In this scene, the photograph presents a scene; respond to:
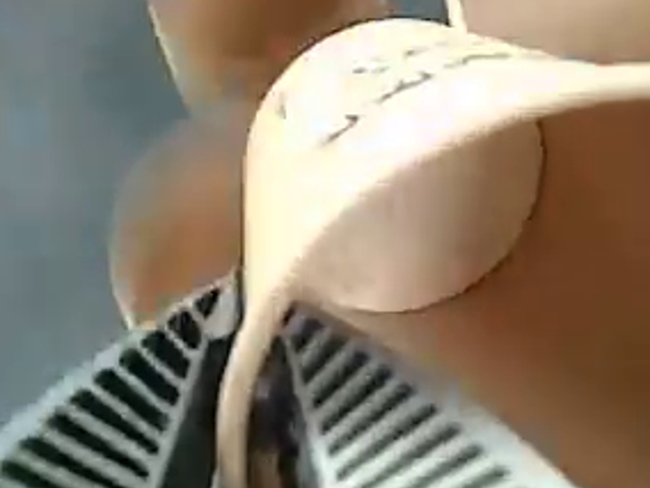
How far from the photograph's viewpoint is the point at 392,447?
10.1 centimetres

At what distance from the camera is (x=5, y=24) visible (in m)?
0.440

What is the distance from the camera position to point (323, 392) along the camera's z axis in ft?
0.370

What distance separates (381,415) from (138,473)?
2.5 cm

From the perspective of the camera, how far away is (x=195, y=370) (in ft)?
0.387

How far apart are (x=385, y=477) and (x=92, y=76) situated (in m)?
0.354

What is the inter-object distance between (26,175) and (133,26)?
0.250 feet

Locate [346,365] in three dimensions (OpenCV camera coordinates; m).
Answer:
(0.002, 0.013, 0.116)

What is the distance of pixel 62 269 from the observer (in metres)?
0.404

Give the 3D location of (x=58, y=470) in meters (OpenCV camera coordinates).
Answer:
(-0.025, 0.021, 0.100)

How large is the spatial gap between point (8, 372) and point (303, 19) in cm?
17.5

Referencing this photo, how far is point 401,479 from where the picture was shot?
3.85 inches

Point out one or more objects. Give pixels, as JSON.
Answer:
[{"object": "cup", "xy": [646, 356]}]

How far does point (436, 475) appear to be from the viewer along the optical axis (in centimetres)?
9.8

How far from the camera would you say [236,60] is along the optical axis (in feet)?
1.268
